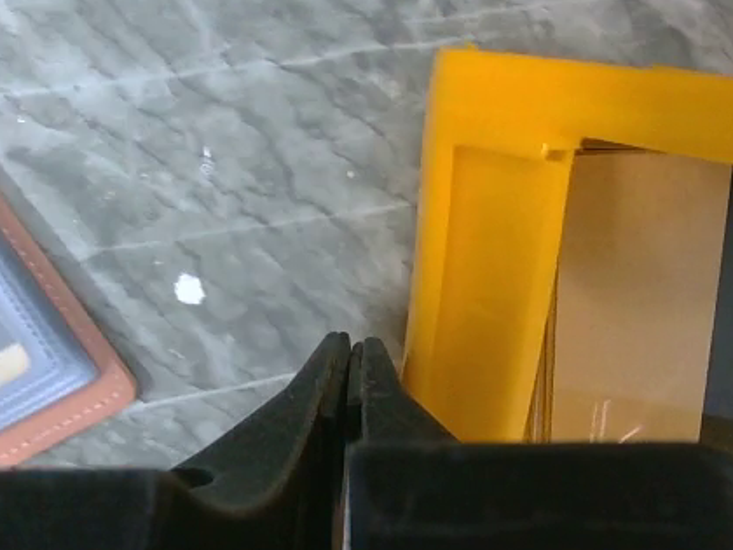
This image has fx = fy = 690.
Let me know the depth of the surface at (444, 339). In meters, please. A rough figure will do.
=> Depth: 0.13m.
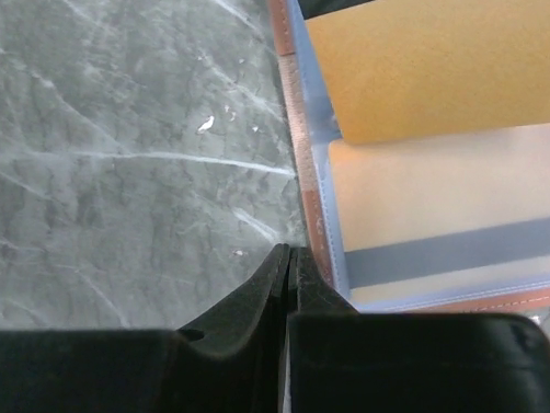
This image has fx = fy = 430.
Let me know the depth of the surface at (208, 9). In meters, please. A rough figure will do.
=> Depth: 0.13m.
